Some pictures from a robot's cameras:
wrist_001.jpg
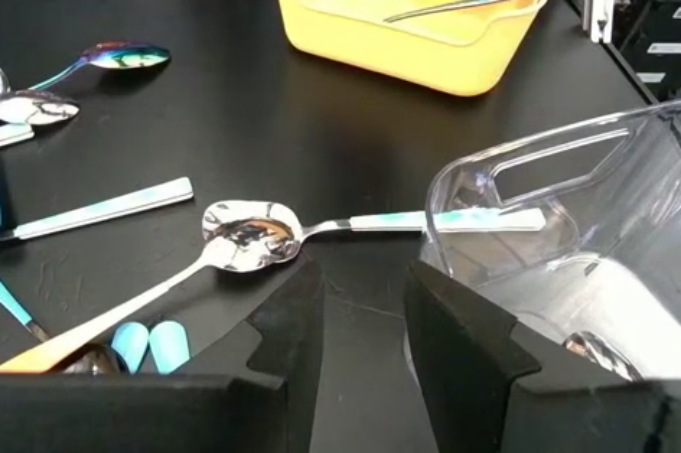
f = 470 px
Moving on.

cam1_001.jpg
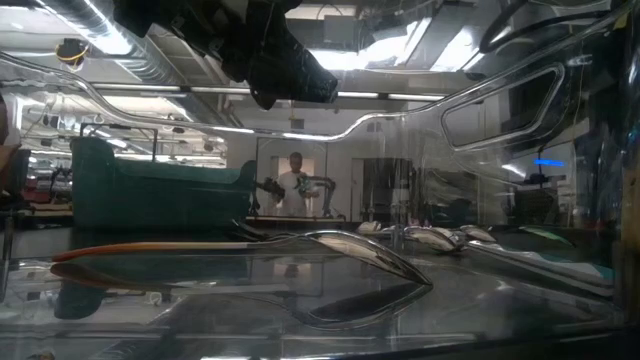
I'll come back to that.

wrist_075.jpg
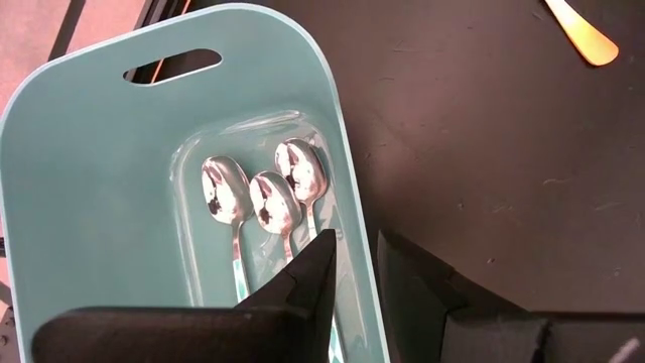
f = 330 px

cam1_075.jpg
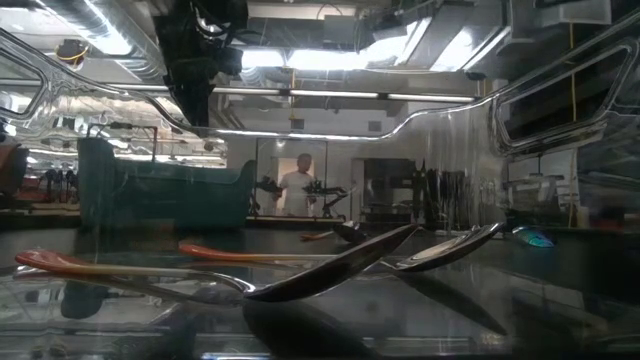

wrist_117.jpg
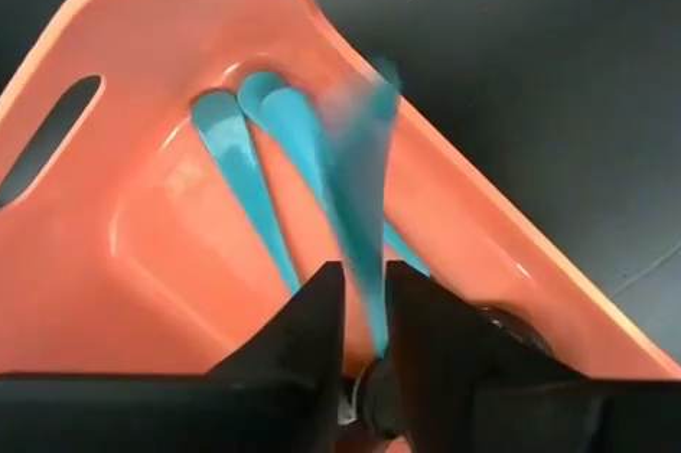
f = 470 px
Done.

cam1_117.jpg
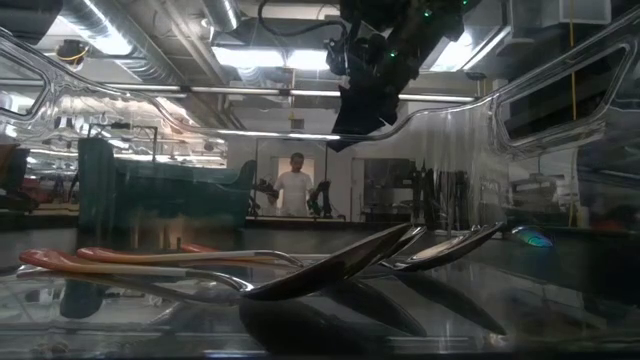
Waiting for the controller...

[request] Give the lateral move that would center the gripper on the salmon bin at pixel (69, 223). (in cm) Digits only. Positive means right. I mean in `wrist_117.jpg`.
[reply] -9.8
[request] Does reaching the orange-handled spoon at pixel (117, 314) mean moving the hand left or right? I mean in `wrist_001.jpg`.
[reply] left
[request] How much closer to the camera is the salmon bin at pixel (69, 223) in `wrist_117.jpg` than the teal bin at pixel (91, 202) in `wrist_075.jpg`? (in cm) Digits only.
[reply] 5.3
